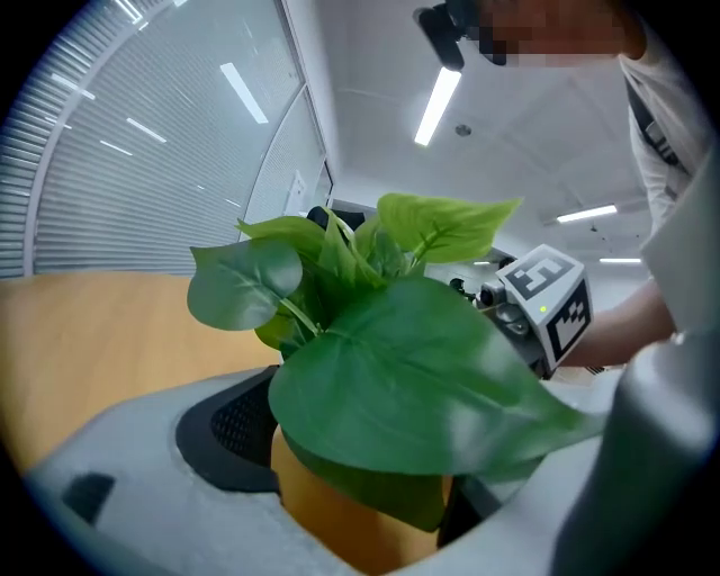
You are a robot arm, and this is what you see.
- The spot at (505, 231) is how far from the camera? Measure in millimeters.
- 3060mm.
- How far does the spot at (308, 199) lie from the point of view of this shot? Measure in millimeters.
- 2017mm.
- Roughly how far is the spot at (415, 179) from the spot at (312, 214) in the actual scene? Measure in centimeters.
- 297.5cm.
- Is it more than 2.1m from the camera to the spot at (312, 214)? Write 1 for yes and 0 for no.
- 0
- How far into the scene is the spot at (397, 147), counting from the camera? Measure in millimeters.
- 2835mm.
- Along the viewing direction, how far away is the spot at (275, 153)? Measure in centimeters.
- 105.4cm.
